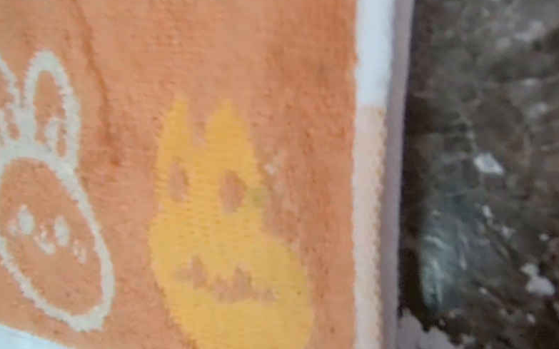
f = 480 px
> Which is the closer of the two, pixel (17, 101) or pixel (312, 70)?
Pixel (312, 70) is nearer.
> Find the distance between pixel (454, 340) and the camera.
I'd say 87 mm.
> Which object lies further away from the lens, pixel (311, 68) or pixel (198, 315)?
Pixel (198, 315) is the farther one.
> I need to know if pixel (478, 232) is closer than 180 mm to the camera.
Yep
